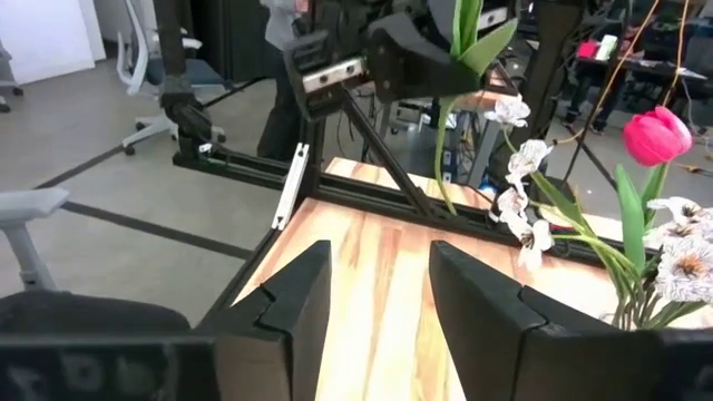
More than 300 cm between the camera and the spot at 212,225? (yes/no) no
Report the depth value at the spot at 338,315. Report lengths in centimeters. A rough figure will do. The spot at 338,315 is at a depth of 46 cm.
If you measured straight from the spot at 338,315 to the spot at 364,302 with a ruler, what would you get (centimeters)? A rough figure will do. The spot at 338,315 and the spot at 364,302 sit about 4 cm from each other.
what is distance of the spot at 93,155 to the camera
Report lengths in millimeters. Looking through the camera, the spot at 93,155 is about 2283 mm away.
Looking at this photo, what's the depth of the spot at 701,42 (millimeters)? The distance from the camera to the spot at 701,42 is 3494 mm.
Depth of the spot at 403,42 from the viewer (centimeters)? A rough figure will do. The distance from the camera to the spot at 403,42 is 24 cm.
